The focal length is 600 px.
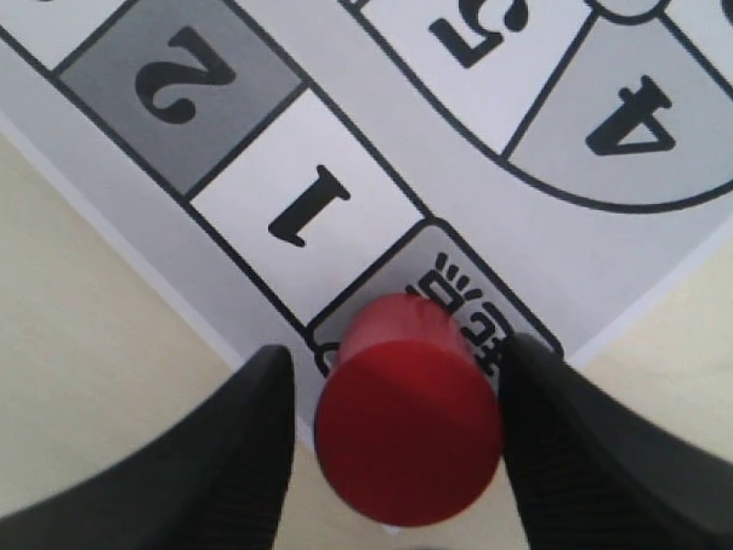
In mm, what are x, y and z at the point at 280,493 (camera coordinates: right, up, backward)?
(-15, -38, -108)

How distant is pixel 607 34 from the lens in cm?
15.2

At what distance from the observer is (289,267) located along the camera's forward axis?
16.0 centimetres

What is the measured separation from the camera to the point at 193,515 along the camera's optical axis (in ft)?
0.205

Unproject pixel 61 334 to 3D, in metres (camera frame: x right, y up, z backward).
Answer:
(-0.082, -0.016, -0.163)

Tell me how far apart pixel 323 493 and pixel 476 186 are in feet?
0.303

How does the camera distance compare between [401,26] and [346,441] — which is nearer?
[346,441]

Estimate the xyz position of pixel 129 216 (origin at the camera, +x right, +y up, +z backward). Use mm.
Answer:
(-63, 16, -160)

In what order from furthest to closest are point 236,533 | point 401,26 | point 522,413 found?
1. point 401,26
2. point 522,413
3. point 236,533

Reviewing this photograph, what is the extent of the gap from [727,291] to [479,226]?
6.7 centimetres

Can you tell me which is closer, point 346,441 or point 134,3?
point 346,441

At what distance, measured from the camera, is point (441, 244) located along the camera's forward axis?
0.158 meters

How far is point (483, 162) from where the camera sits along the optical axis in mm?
156

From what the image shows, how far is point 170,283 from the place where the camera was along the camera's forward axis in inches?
6.35

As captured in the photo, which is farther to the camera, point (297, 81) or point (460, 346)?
point (297, 81)

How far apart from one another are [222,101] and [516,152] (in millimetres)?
78

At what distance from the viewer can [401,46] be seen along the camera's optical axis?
15.3 cm

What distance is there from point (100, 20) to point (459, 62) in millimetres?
94

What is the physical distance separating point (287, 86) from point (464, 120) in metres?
0.047

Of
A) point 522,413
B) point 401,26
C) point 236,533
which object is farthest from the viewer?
point 401,26

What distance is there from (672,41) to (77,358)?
0.580 ft

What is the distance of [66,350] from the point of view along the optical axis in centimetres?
16.4

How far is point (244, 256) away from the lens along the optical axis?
160 mm
